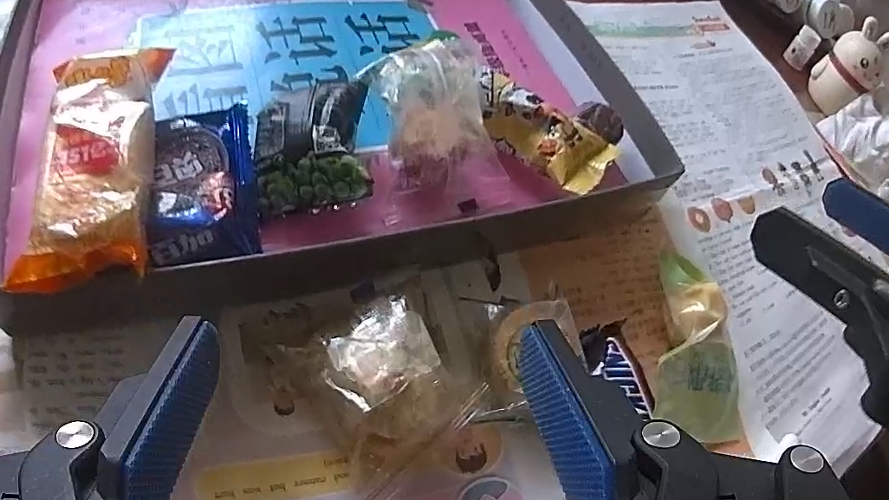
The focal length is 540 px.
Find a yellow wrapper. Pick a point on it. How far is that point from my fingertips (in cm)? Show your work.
Where the fingertips would meet: pixel (373, 327), depth: about 13.1 cm
Yellow wrapper: pixel (526, 127), depth: about 22.7 cm
Forward = object depth - fingertip depth = 22.7 - 13.1 = 9.6 cm
Right of the fingertips: about 6.7 cm
Down from the fingertips: about -6.1 cm
Total distance = sqrt(forward^2 + right^2 + down^2) = sqrt(9.6^2 + 6.7^2 + (-6.1)^2) = 13.2 cm
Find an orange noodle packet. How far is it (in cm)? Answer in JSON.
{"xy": [98, 143], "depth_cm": 15.2}
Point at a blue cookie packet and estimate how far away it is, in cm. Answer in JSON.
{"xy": [204, 198], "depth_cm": 17.9}
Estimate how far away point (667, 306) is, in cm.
20.8
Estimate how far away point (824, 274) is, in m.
0.111
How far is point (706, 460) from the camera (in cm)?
6.2
